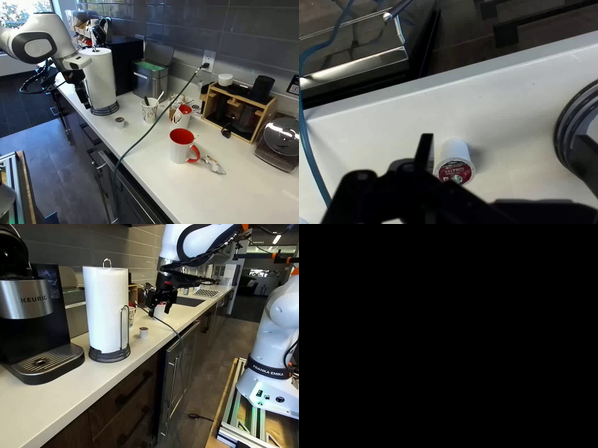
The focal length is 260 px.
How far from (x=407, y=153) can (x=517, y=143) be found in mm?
146

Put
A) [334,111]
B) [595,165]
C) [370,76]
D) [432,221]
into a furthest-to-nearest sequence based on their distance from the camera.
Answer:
[370,76] → [334,111] → [595,165] → [432,221]

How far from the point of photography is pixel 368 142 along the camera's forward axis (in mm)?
335

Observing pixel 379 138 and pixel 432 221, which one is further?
pixel 379 138

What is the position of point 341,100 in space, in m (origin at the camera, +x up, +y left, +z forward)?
(0.015, 0.138, 0.334)

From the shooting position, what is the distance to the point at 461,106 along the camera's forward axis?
0.310 m

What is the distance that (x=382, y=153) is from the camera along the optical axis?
1.127 ft

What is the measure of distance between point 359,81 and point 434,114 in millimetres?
120

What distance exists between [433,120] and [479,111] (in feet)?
0.191

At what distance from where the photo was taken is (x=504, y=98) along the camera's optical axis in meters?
0.303

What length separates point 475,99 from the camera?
1.000 ft

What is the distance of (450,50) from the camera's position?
1.449 ft

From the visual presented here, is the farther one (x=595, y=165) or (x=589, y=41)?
(x=589, y=41)

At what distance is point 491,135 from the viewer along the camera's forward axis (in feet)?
1.079

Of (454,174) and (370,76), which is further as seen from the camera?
(370,76)

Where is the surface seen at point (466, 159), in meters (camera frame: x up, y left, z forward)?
(-0.054, -0.021, 0.295)

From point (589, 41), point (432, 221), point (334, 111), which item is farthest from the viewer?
point (334, 111)

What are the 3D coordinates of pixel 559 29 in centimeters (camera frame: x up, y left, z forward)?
(12.0, -16.2, 37.5)

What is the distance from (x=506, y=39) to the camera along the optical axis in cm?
38.5

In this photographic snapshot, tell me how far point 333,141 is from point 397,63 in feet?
0.424

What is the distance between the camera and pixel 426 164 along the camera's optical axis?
12.8 cm

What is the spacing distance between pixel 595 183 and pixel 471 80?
18.5 centimetres

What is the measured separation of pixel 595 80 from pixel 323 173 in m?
0.367
